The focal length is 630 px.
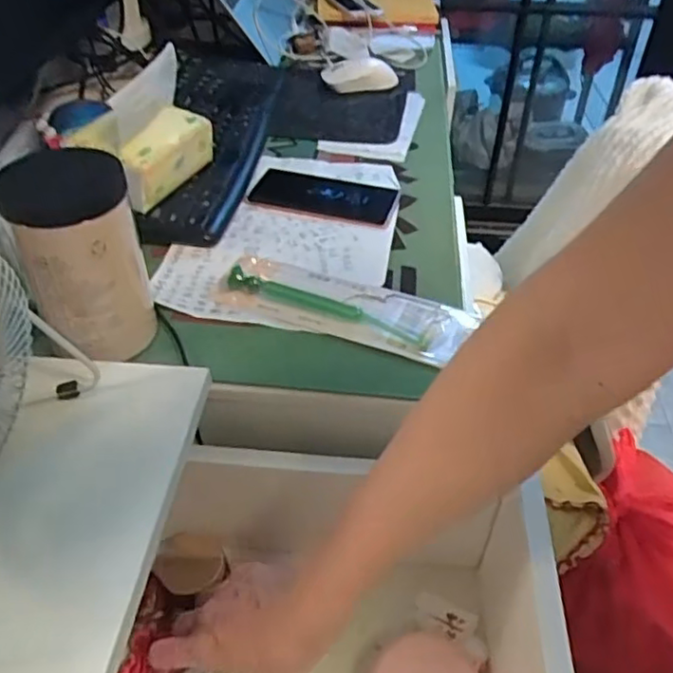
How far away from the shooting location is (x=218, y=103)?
0.800 metres

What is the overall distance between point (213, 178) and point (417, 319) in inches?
11.48

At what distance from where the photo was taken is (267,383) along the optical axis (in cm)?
48.6

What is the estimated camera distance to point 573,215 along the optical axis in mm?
743

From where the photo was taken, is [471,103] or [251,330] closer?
[251,330]

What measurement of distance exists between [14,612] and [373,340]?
303 mm

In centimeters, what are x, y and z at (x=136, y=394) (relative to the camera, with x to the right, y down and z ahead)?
(-14.2, 4.1, 45.0)

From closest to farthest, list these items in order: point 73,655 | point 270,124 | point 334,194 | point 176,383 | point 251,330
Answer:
point 73,655, point 176,383, point 251,330, point 334,194, point 270,124

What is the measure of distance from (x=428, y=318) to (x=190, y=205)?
0.270 meters

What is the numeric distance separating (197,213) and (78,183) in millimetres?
207

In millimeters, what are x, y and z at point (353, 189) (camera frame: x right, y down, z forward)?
(19, -165, 699)

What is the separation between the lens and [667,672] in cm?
71.9

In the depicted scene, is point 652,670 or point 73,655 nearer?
point 73,655

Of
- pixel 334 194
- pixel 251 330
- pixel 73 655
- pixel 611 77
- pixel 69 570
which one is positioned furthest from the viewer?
pixel 611 77

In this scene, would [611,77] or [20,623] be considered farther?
[611,77]

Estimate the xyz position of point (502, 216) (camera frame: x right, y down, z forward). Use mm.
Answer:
(507, -366, 1900)

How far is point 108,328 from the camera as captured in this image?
0.472 metres

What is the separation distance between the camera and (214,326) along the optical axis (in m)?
0.536

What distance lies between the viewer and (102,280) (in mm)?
444

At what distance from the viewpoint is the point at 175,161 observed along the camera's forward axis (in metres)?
0.611

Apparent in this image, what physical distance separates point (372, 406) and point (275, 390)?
7.5cm

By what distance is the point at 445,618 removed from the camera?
0.514 meters

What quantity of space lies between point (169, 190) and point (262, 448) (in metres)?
0.294
